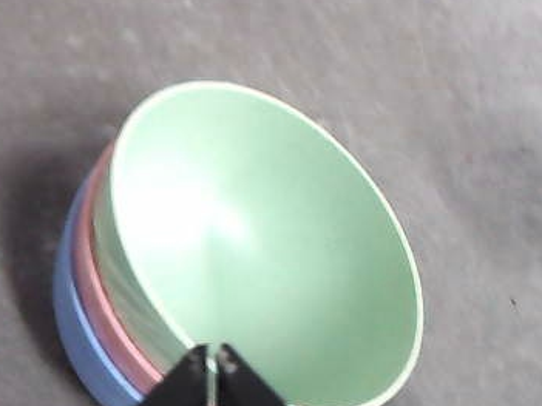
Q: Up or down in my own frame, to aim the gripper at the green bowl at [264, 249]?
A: down
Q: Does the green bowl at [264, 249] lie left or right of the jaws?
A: right
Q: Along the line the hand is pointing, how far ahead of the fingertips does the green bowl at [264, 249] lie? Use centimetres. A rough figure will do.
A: approx. 22 centimetres
